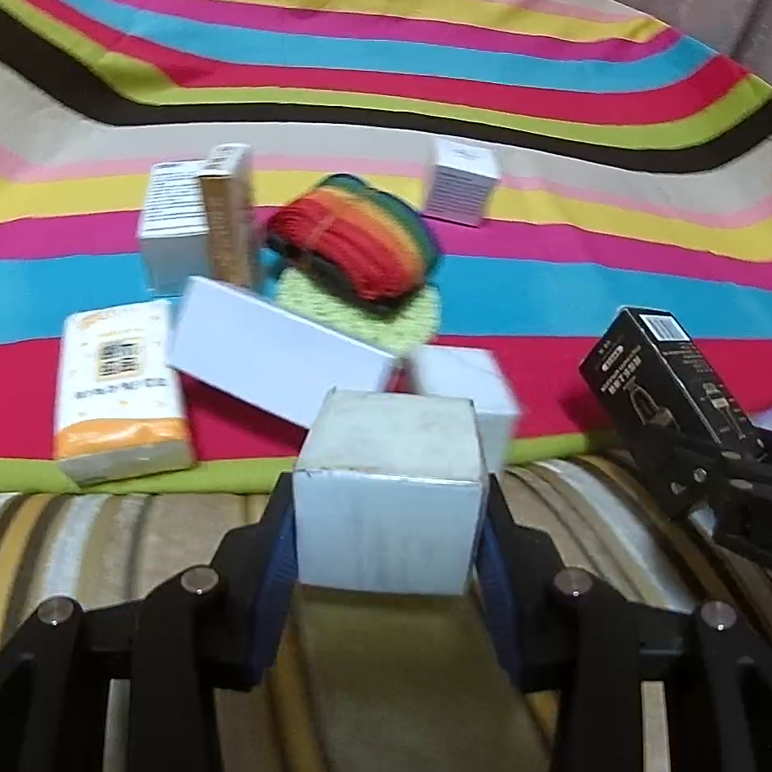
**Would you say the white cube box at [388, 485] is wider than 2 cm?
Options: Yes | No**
Yes

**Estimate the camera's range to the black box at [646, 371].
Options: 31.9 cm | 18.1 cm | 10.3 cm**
18.1 cm

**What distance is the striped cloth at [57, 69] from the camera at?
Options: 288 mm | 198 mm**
288 mm

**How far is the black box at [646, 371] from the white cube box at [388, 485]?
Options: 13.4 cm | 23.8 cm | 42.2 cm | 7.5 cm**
13.4 cm

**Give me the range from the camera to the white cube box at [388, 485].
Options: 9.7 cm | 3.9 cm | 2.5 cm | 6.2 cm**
9.7 cm

